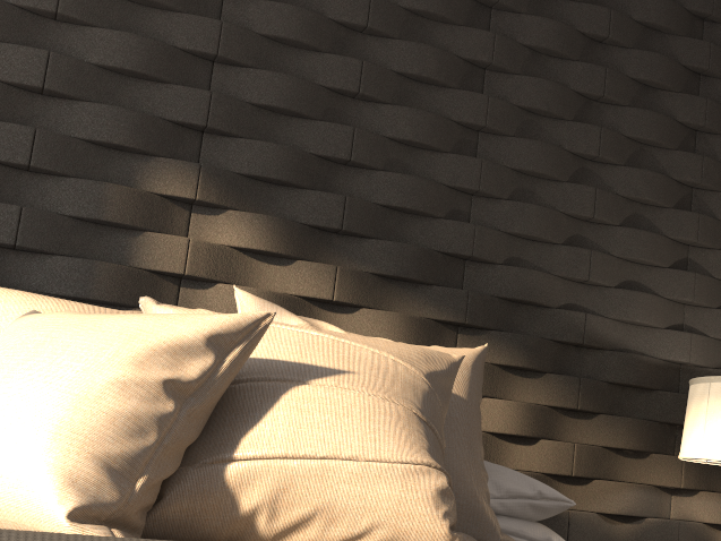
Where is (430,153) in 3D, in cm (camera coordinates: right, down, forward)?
(21, -34, 293)

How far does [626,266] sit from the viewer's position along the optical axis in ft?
10.2

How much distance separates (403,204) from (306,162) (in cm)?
30

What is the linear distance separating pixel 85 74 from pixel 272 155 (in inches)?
19.8

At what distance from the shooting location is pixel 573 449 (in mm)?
2907

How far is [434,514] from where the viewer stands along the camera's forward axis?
1593mm

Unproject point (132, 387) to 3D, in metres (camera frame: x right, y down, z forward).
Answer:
(-0.33, 0.17, 1.47)

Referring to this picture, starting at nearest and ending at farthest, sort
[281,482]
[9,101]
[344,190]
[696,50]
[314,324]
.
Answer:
[281,482], [314,324], [9,101], [344,190], [696,50]

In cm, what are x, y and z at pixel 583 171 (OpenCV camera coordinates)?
(70, -31, 310)

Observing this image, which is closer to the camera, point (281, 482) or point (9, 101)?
point (281, 482)

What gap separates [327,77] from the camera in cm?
284

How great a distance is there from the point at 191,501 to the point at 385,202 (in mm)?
1459

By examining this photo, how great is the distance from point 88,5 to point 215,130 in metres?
0.43

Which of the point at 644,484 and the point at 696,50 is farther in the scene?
the point at 696,50

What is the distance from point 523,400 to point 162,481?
157 centimetres

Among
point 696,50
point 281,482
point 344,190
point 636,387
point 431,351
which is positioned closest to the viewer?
point 281,482

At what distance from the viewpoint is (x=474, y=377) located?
2228mm

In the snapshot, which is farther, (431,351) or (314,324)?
(314,324)

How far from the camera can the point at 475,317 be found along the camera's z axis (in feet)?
9.41

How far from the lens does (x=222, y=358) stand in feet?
5.16

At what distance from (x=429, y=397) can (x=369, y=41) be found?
4.70 ft

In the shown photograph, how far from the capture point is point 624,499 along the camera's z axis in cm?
294

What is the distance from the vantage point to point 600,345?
300cm
